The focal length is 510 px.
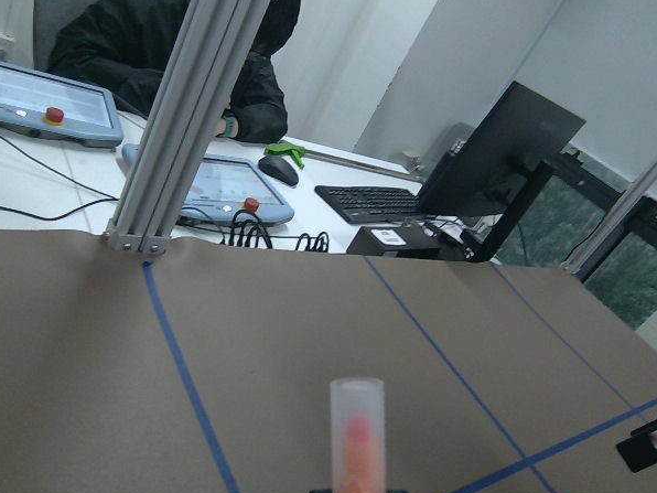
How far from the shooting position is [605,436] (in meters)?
0.786

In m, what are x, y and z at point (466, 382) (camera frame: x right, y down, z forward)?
(0.194, 0.190, 0.720)

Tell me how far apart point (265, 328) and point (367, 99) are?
2.015 m

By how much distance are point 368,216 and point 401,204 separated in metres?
0.216

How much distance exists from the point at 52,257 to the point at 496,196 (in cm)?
103.6

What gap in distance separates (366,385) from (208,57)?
423mm

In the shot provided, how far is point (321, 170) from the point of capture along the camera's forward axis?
4.710ft

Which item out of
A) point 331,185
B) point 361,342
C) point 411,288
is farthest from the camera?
point 331,185

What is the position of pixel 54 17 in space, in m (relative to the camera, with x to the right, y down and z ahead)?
(-0.650, -0.545, 1.201)

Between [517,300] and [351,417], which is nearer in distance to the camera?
[351,417]

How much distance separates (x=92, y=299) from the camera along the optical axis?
0.509m

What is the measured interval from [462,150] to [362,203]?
352 millimetres

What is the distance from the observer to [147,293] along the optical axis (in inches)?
21.76

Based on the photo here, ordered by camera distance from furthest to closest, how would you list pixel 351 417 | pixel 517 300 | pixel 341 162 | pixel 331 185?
pixel 341 162 → pixel 331 185 → pixel 517 300 → pixel 351 417

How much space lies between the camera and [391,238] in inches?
43.17

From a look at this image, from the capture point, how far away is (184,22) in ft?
1.575

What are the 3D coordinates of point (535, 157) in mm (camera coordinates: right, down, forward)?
(506, -219, 1258)

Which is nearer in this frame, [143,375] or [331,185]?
[143,375]

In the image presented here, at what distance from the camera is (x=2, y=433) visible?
0.366m

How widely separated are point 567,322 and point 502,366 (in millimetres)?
380

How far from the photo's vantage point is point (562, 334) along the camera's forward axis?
1.028m

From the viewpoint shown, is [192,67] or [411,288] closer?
[192,67]

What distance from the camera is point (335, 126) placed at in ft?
8.489
